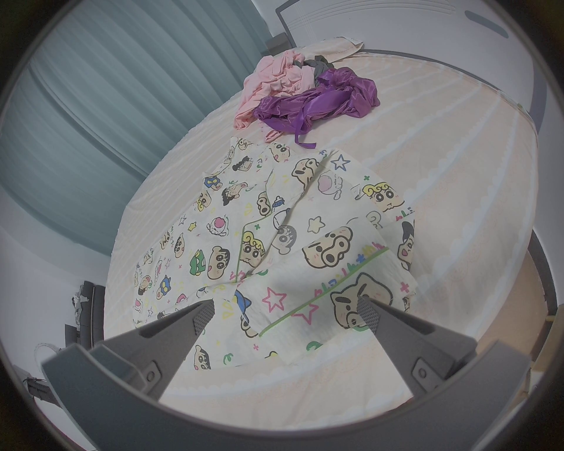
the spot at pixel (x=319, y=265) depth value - 13.8 centimeters
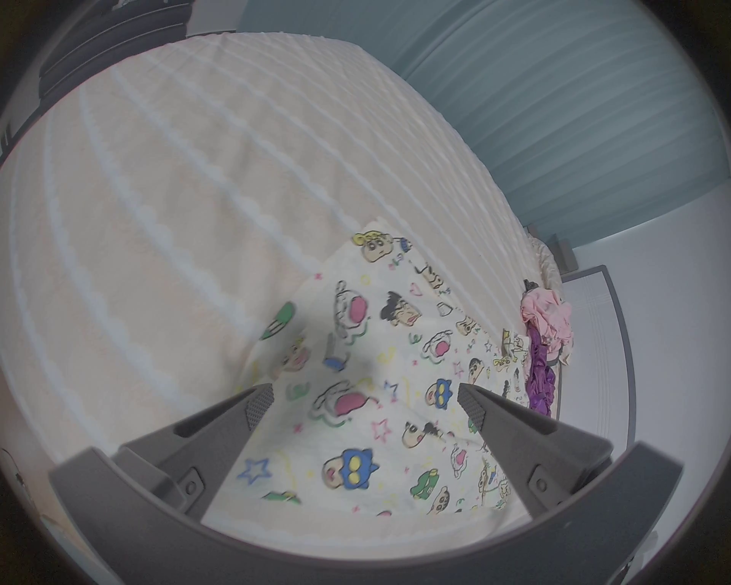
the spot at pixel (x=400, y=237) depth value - 24.6 centimeters
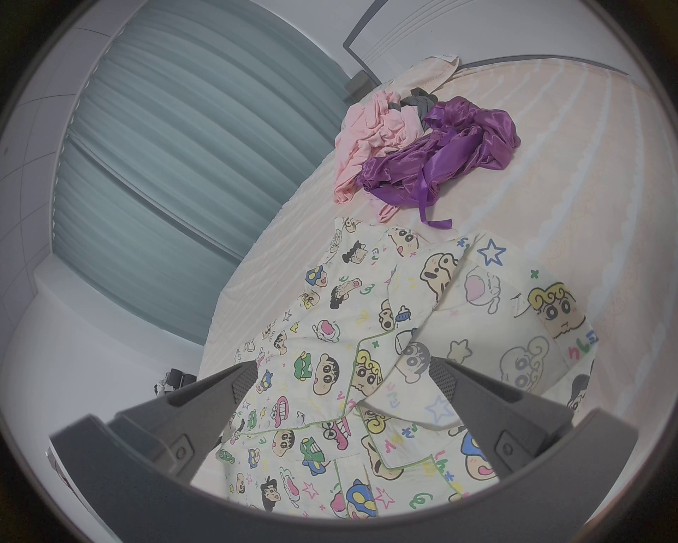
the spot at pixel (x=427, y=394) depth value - 13.3 centimeters
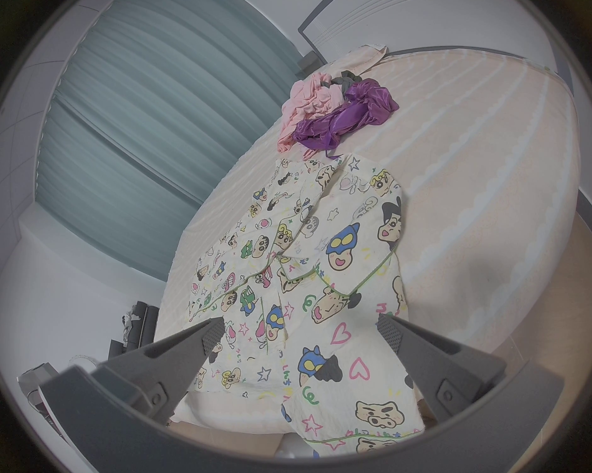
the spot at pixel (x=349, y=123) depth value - 29.9 centimeters
